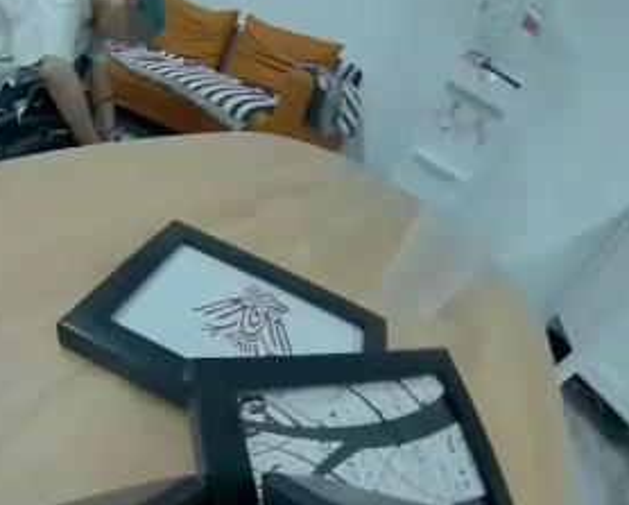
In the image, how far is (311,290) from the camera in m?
0.209

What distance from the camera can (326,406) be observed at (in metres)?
0.128

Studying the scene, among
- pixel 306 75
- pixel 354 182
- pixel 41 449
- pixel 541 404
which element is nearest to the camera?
pixel 41 449

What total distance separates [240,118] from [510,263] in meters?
1.376

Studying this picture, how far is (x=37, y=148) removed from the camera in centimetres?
63.3

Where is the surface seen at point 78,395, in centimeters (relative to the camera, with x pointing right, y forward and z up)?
(-8.8, 10.0, -5.2)

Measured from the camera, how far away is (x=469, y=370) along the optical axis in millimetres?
247

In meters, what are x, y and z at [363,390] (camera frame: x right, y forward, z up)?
(0.022, 0.139, -0.058)

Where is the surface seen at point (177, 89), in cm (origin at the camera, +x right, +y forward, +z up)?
(-48.8, 119.4, 63.9)

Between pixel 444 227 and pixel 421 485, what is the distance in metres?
0.184

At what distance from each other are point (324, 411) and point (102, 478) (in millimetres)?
87

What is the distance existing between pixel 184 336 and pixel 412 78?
1.690 meters

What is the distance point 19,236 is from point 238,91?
4.263 feet

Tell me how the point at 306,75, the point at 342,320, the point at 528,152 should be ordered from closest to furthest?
the point at 342,320 → the point at 306,75 → the point at 528,152

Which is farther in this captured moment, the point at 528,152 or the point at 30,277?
the point at 528,152

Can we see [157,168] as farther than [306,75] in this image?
No

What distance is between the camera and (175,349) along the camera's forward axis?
0.424 feet

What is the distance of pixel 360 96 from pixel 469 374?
1611mm

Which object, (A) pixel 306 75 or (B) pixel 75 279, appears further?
(A) pixel 306 75

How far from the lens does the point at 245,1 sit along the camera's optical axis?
160.0 cm

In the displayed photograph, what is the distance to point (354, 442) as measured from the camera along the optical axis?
0.124 metres

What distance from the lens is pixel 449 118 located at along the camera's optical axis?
4.199ft

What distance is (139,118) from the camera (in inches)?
55.62
